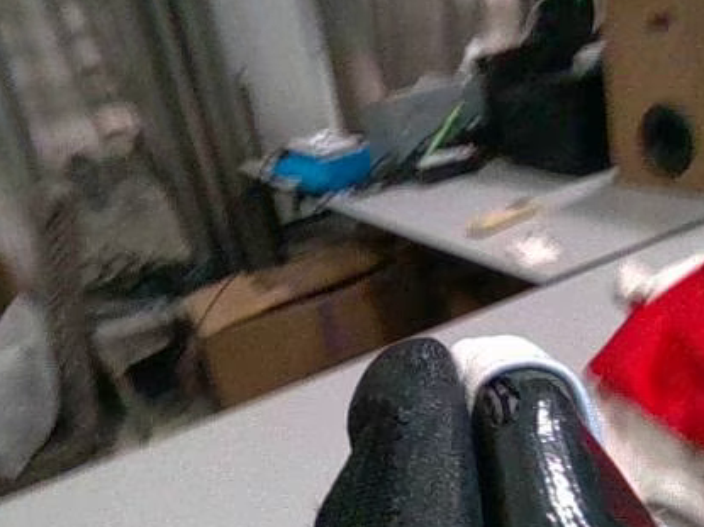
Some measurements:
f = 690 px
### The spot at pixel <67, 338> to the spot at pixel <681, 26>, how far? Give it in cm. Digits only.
105.4

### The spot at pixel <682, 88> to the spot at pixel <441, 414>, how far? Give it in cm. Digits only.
97.2

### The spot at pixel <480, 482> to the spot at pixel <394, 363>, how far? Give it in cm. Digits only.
2.2

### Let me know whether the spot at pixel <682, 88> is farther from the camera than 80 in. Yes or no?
No.

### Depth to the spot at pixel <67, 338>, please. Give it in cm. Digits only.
117.8

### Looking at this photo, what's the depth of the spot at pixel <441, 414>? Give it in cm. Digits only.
7.4

